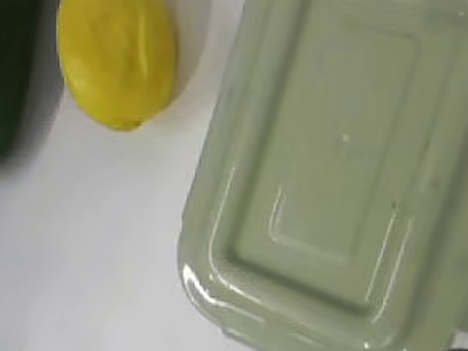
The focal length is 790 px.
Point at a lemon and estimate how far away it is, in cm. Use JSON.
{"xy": [114, 24], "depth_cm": 32.0}
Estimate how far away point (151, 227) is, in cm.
35.4
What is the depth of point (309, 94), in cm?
25.4
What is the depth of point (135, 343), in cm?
35.6
